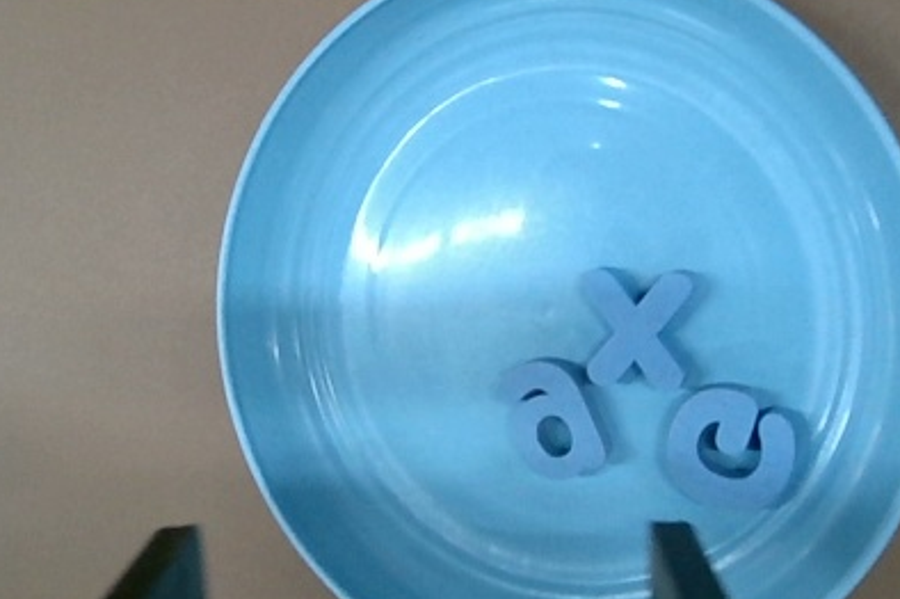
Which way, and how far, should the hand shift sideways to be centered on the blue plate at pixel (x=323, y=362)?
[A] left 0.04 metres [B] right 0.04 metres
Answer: [A] left 0.04 metres
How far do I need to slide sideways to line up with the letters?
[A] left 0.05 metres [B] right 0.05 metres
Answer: [B] right 0.05 metres
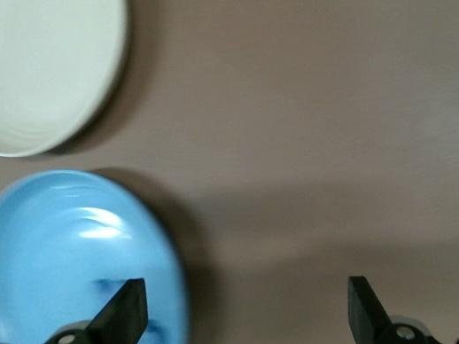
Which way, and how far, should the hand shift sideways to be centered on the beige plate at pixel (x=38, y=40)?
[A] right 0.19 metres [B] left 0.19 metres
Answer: [B] left 0.19 metres
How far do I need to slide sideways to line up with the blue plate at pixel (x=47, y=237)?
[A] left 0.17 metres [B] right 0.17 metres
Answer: [A] left 0.17 metres
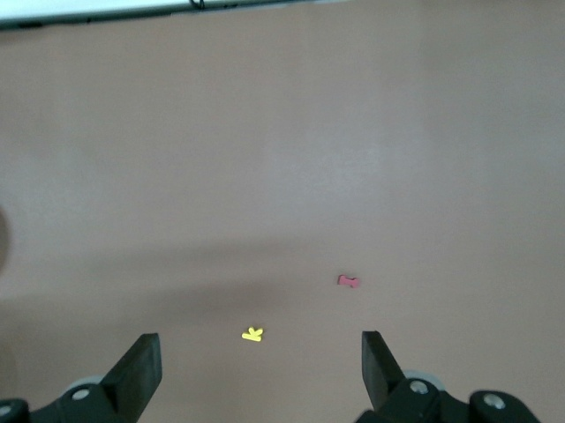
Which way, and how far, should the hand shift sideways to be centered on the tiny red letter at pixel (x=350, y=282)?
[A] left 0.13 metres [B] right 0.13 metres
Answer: [B] right 0.13 metres
